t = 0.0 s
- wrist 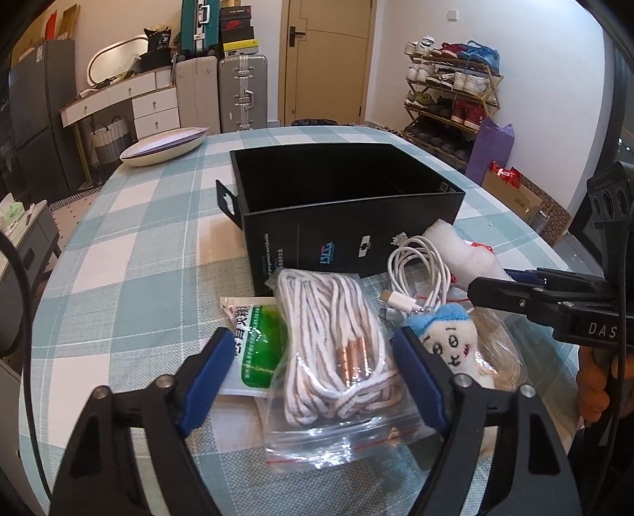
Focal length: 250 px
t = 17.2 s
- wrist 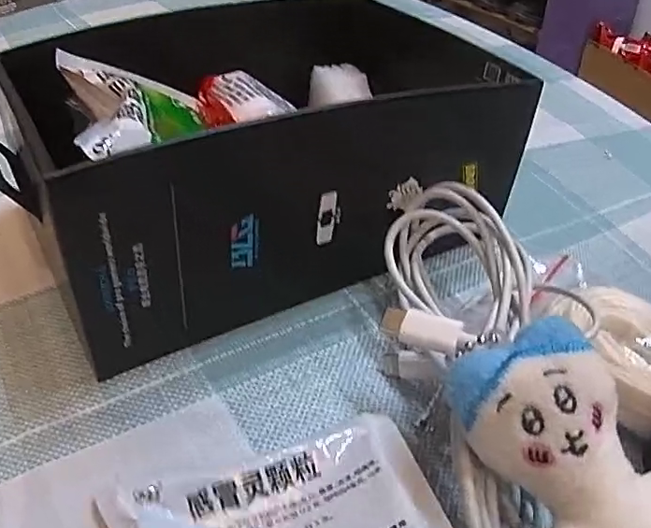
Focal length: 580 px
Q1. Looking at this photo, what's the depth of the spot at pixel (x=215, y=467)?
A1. 0.147 meters.

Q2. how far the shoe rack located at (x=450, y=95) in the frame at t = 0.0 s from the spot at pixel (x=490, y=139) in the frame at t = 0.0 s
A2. 0.546 meters.

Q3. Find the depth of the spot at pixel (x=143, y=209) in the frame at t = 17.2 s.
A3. 0.137 meters.

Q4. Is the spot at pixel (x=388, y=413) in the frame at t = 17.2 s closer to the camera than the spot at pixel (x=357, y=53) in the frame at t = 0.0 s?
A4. Yes.

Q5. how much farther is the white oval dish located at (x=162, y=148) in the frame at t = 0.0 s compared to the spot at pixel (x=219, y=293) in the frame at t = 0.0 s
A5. 0.169 meters.

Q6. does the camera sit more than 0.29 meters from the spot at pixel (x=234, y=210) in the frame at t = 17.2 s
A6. No.

